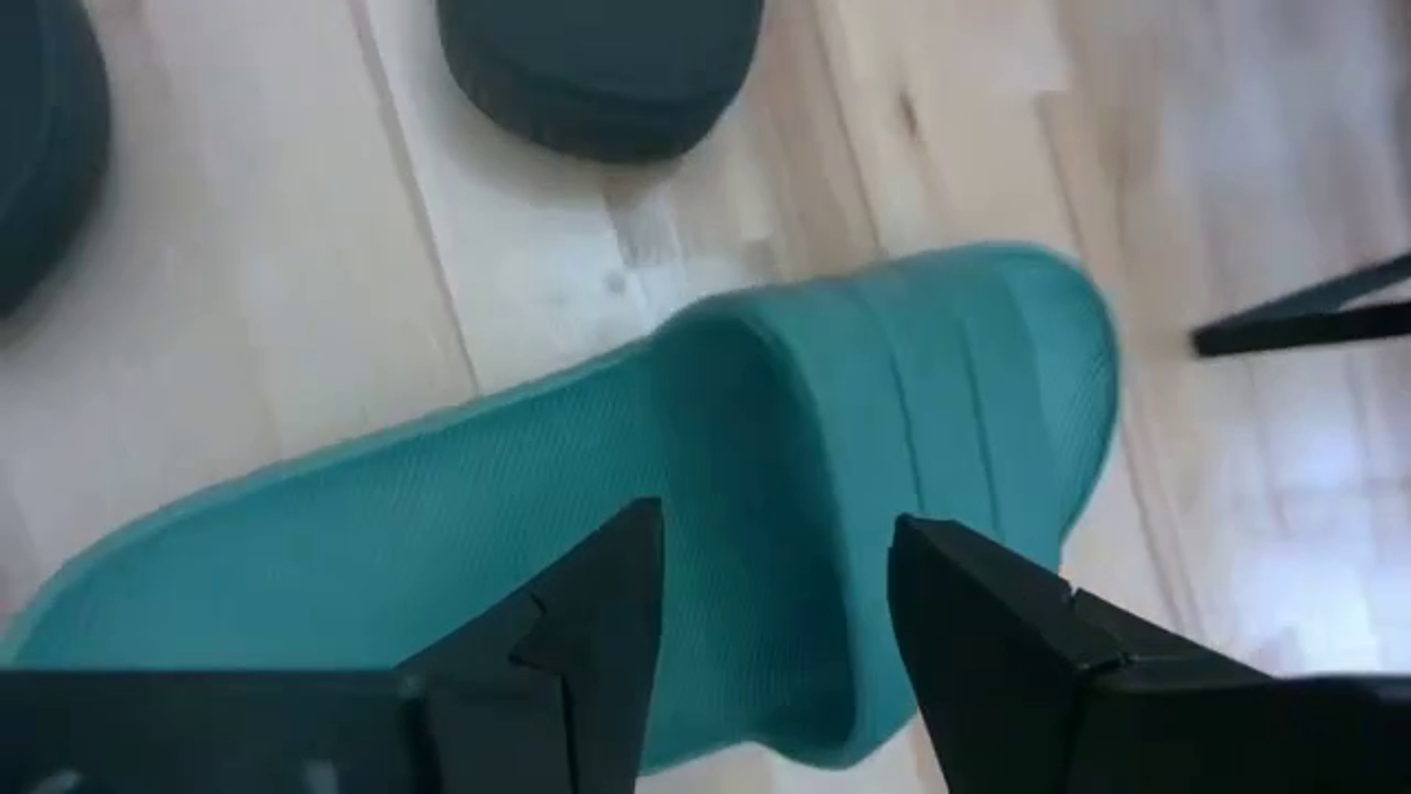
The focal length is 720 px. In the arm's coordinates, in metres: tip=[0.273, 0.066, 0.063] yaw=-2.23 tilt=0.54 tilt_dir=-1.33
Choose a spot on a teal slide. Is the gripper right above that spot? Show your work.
Teal slide: pixel (825, 406)
Where the gripper would land: (677, 494)
Gap right in the image ≈ 0.017 m
Gap up in the image ≈ 0.018 m
Image right, in the arm's axes = (cos(yaw), sin(yaw)) = (cos(-2.23), sin(-2.23)) = (-0.612, -0.790)
Image up, in the arm's axes = (-sin(yaw), cos(yaw)) = (0.790, -0.612)
Move = gap right × image right + gap up × image up = 0.017 × (-0.612, -0.790) + 0.018 × (0.790, -0.612) = (0.004, -0.024) m
New position = tip + move = (0.273, 0.066) + (0.004, -0.024) = (0.277, 0.042) m
Distance to move = √(0.004² + (-0.024)²) = 0.024 m
Lined up (within 0.02 m)? 0.024 ≥ 0.02, so no
